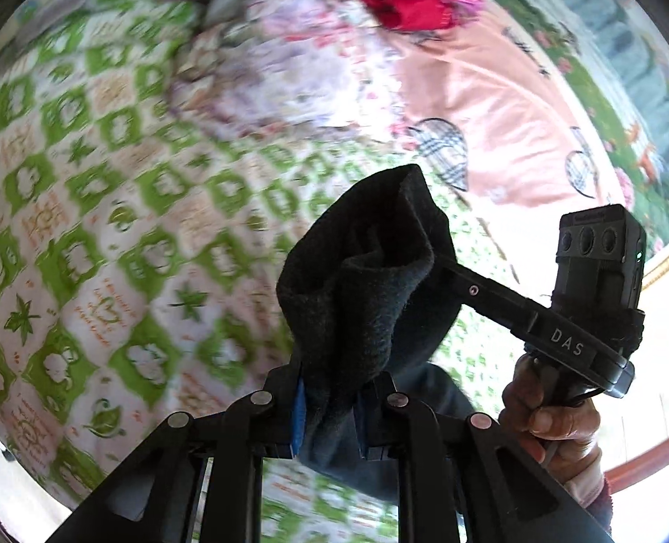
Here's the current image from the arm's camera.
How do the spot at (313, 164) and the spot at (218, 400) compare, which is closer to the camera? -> The spot at (218, 400)
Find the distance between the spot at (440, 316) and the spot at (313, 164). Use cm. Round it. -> Roughly 24 cm
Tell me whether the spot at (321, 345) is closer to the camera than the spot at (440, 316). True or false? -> True
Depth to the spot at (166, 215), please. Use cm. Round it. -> Roughly 17 cm
